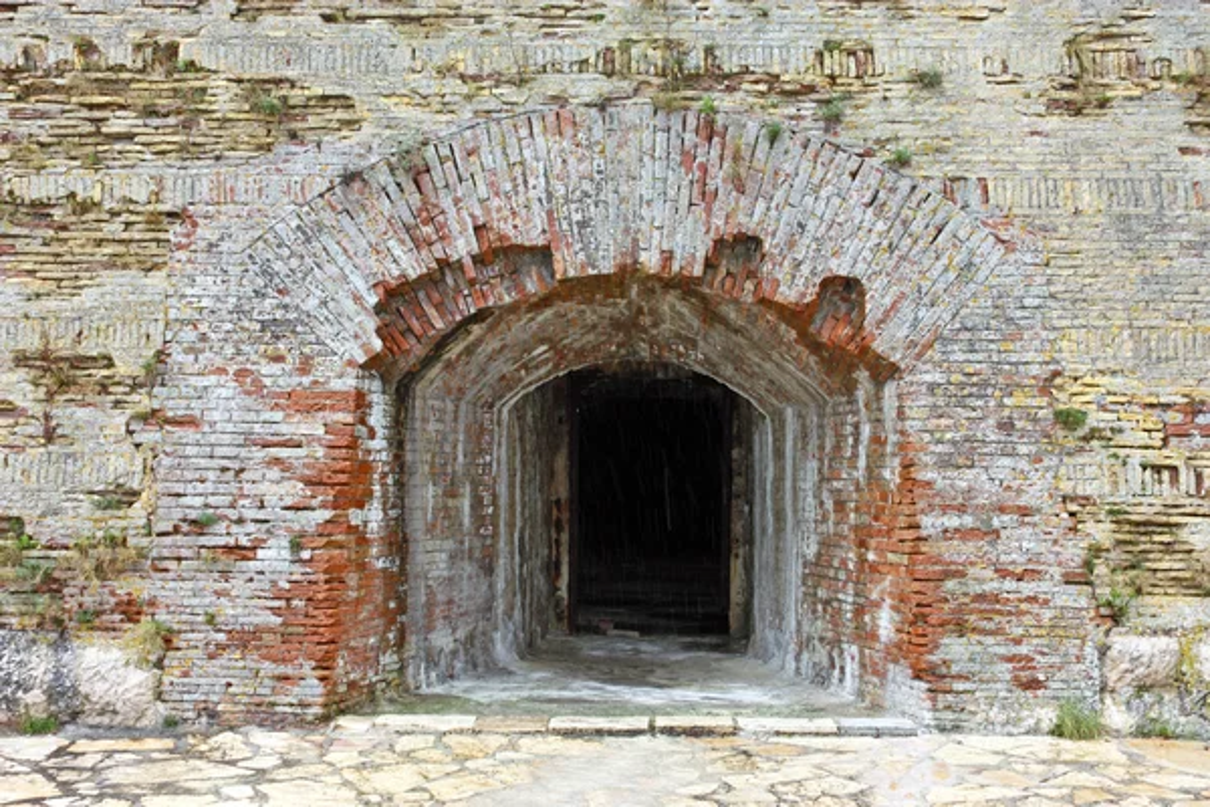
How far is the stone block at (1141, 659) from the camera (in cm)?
590.6
